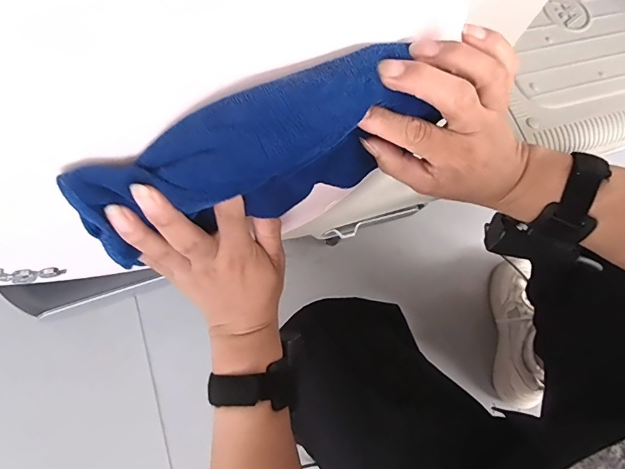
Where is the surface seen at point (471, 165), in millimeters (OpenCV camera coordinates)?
(100, -44, 268)

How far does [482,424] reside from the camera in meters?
0.467

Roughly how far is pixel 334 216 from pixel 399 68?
28.7 cm

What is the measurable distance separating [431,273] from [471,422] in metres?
0.405

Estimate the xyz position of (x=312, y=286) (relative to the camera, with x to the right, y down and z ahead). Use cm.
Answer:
(0.1, 10.1, 82.6)

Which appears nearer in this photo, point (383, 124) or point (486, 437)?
point (383, 124)

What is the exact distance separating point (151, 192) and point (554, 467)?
0.467 metres

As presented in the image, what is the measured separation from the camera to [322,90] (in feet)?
0.712

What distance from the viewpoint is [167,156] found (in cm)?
23.2

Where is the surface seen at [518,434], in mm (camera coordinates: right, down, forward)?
(220, 214, 455)

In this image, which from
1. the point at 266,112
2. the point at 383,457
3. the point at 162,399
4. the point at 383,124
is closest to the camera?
the point at 266,112

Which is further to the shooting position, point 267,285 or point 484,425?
point 484,425

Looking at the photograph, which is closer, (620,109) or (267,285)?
(267,285)

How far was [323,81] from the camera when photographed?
218mm

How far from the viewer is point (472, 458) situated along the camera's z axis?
0.449 m

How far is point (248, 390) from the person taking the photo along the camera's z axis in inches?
12.49

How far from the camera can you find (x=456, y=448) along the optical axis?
455 millimetres

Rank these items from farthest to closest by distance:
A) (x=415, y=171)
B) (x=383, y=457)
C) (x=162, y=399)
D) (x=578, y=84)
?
(x=162, y=399)
(x=578, y=84)
(x=383, y=457)
(x=415, y=171)

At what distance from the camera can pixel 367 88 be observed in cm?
23.0

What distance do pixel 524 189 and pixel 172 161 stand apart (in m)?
0.245

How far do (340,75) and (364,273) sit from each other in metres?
0.652

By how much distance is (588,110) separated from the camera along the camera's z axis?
56.9 centimetres

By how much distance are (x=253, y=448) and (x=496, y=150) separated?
0.267m
